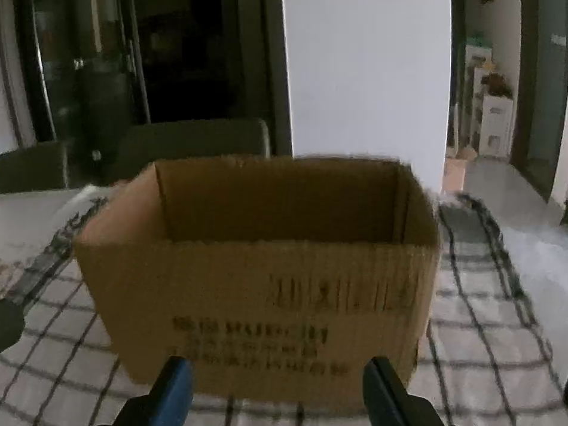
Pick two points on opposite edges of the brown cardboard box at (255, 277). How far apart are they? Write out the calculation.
Physical size ≈ 20.0 cm
Edges: (253, 398), (258, 158)
Apparent size = √((258 - 253)² + (398 - 158)²) = 240 px
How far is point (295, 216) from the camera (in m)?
0.333
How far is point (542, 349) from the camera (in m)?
0.282
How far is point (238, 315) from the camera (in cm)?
22.1
